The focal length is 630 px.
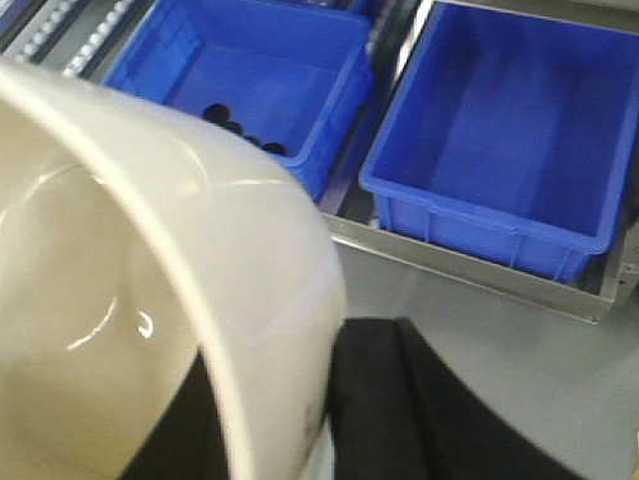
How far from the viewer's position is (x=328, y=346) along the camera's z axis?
0.349 feet

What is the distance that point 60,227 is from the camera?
16.6cm

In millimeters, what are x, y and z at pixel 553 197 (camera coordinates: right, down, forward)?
(378, -70, 1034)

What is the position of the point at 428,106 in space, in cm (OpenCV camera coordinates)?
(19.8, -24.3, 113.3)

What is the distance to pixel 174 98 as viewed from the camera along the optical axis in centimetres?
127.8

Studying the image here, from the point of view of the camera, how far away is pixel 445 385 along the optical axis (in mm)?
93

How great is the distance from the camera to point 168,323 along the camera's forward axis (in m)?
0.170

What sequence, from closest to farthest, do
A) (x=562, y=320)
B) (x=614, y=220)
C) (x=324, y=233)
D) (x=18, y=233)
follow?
1. (x=324, y=233)
2. (x=18, y=233)
3. (x=614, y=220)
4. (x=562, y=320)

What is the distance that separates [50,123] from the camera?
0.269ft

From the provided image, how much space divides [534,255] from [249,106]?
0.613 m

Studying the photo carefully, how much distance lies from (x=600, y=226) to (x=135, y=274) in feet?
2.659

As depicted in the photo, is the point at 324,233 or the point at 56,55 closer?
the point at 324,233

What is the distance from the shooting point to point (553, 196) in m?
1.035

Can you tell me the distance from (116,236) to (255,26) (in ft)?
3.634

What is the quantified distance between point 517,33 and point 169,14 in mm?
661

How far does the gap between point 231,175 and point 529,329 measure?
1.032 meters

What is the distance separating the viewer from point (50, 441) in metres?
0.169

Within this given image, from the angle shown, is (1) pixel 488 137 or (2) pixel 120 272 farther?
(1) pixel 488 137

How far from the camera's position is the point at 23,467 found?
16.3 centimetres

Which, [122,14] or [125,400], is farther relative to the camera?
[122,14]

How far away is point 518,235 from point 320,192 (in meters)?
0.350

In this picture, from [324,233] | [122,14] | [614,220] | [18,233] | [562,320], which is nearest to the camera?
[324,233]

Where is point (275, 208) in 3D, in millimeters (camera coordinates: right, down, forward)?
(-8, -6, 112)
